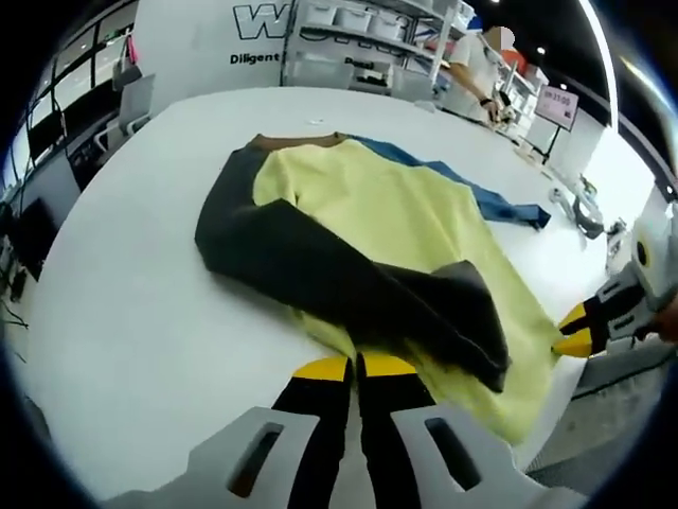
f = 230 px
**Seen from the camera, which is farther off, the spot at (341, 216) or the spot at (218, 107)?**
It's the spot at (218, 107).

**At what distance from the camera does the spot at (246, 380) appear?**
About 0.102 metres.

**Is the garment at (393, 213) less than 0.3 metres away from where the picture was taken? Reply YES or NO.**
YES

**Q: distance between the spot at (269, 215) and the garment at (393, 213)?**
Approximately 0.127 metres.

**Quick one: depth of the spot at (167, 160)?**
Somewhere near 0.237 metres.

